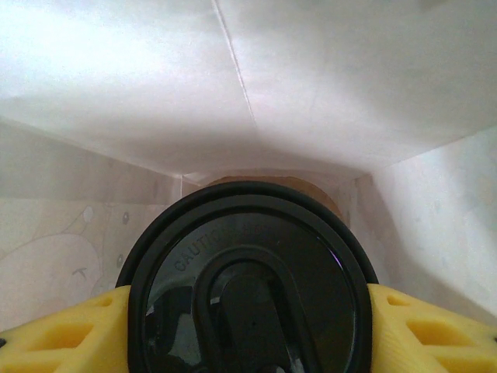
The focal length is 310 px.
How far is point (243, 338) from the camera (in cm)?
7.7
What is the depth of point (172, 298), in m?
0.082
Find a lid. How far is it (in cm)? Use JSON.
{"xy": [249, 279], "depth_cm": 7.9}
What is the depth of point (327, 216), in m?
0.093
